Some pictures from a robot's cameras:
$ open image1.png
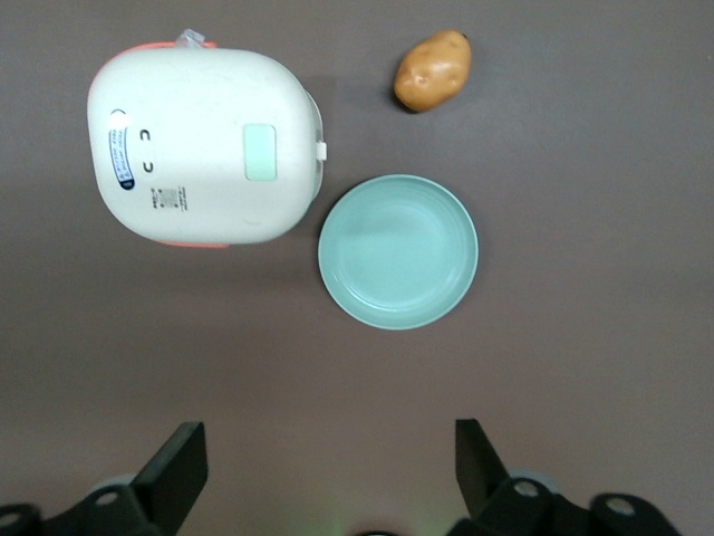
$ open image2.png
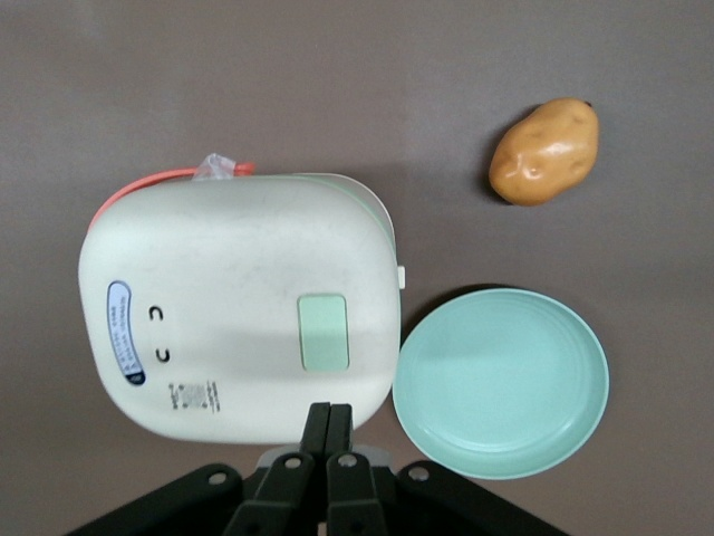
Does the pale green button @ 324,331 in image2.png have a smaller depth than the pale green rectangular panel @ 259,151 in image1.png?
yes

